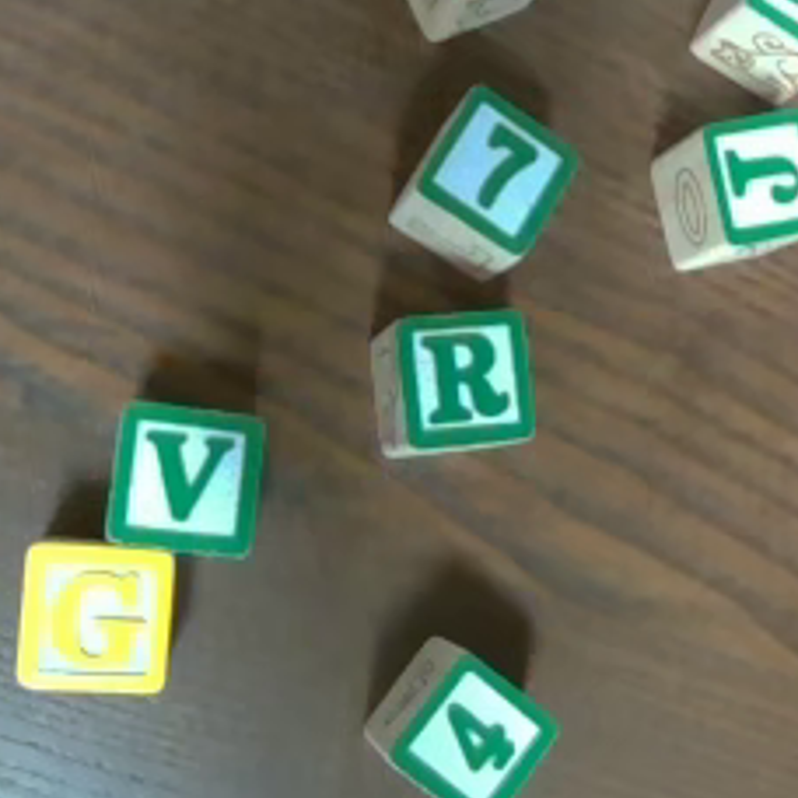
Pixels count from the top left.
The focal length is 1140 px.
Which of the yellow-faced cube seen at (99, 586) or the green-framed cube seen at (194, 453) sits with a smaller gap to the image's upper border?
=> the green-framed cube
Suppose the picture is shown in a mirror. Does the green-framed cube seen at (194, 453) then appear on the left?
=> no
If the image were displayed upside down on a monitor, which of the yellow-faced cube seen at (99, 586) or the green-framed cube seen at (194, 453) would a viewer see further up the screen?
=> the yellow-faced cube
